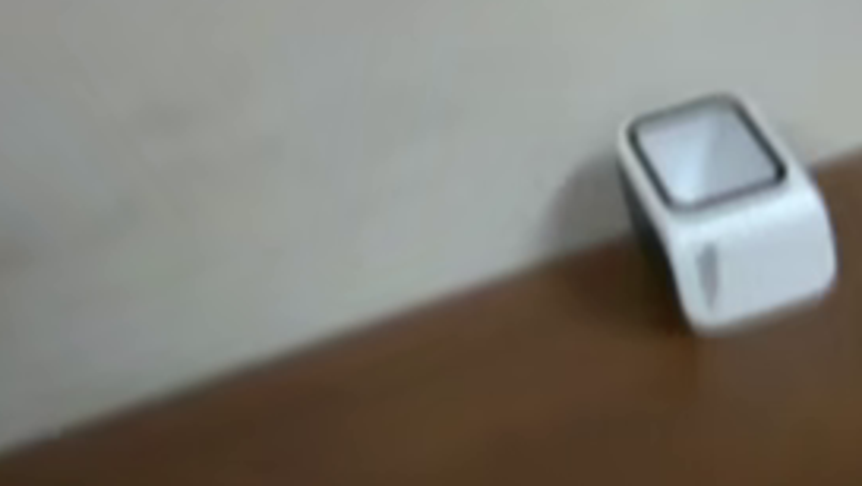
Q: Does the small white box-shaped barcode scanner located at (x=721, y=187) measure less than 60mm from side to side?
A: no
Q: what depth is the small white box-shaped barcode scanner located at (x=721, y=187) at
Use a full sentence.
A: The camera's distance to the small white box-shaped barcode scanner located at (x=721, y=187) comes out to 579mm.
